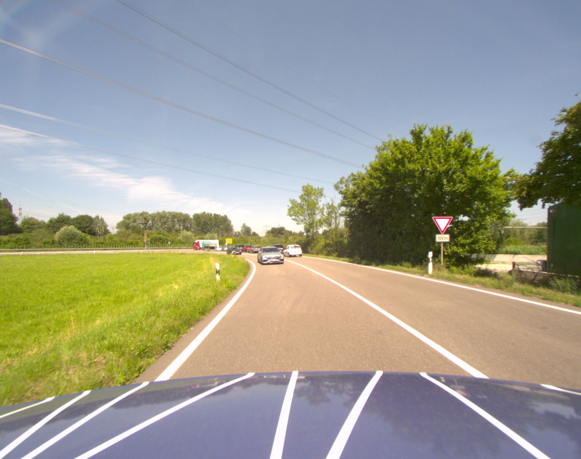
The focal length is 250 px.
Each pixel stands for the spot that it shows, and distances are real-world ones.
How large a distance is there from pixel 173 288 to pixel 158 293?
1306 millimetres

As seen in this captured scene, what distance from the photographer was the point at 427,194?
11.7 metres

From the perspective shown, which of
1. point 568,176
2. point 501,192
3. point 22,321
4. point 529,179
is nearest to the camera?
point 568,176

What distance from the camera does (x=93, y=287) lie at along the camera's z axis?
15.9 m

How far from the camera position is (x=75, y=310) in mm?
10733

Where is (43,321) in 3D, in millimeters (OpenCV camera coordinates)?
(-8946, 3359, 9052)

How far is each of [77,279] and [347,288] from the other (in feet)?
67.8

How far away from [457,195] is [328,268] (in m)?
7.99

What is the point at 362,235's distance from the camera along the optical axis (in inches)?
871

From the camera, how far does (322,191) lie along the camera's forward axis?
3862 centimetres

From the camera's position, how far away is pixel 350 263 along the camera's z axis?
18623mm

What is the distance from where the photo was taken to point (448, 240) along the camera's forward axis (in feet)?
34.3

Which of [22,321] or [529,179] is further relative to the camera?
[22,321]

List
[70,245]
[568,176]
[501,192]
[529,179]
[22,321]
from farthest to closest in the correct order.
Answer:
[70,245] → [501,192] → [22,321] → [529,179] → [568,176]

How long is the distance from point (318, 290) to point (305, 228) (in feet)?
84.3

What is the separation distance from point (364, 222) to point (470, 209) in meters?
10.1

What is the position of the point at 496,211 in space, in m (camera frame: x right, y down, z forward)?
(10.36, -0.91, 12.37)

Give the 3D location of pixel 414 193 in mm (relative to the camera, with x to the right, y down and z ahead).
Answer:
(6586, -1876, 13144)

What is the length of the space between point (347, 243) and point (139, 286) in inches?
721

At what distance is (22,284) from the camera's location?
1686 cm

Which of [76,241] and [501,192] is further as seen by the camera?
[76,241]

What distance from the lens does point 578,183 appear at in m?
6.76
